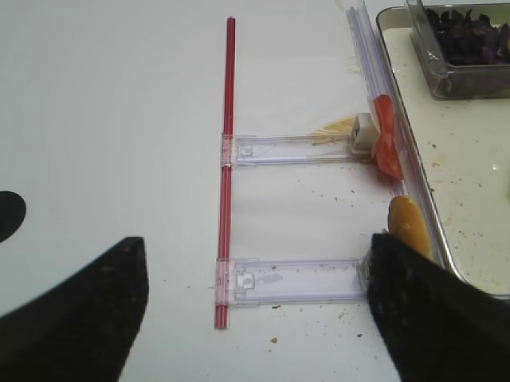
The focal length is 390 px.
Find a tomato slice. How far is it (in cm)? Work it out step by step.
Position in the image: (388, 147)
Edges: (379, 96), (390, 176)
Size in pixels = √((390 - 379)² + (176 - 96)²) = 81 px
Physical size ≈ 8.0 cm
Depth = focal length × physical size / size in pixels = 390 × 8.0 / 81 = 38.5 cm
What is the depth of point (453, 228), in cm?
35.3
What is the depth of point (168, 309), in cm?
32.4
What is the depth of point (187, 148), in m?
0.415
